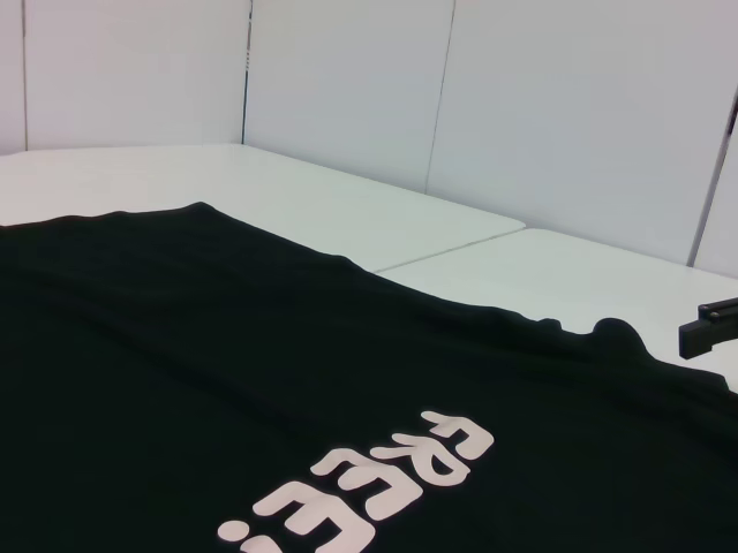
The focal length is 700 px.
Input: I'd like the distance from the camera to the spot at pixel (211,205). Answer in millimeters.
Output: 773 mm
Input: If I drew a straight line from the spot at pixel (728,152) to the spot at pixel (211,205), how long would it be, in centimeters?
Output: 57.8 cm
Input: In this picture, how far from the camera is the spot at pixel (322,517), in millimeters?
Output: 308 mm
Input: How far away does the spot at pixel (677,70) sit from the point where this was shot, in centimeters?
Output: 80.5 cm
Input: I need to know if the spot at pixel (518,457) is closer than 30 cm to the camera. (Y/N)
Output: N
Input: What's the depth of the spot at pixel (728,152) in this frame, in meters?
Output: 0.793 m
